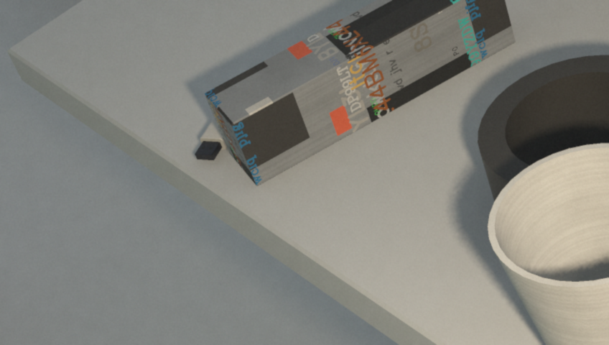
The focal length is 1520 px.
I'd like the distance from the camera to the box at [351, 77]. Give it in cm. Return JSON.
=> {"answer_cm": 85.9}
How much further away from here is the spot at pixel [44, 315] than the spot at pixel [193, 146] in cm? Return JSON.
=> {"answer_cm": 100.1}
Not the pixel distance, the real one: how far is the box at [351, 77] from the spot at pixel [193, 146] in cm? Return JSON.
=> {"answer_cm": 11.6}
